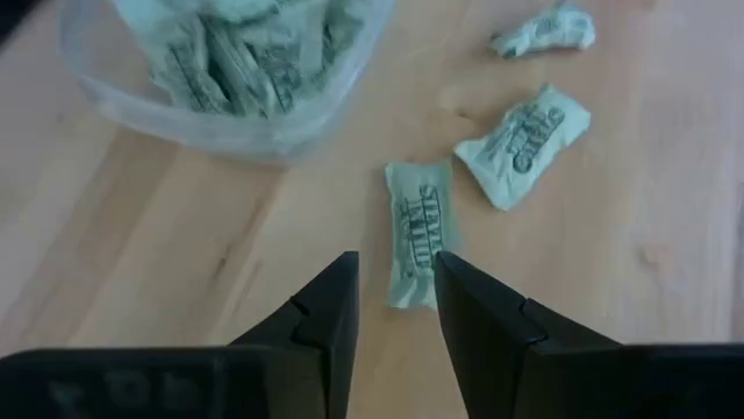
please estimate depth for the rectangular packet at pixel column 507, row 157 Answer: approximately 14.9 cm
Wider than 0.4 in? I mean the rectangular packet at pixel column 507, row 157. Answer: yes
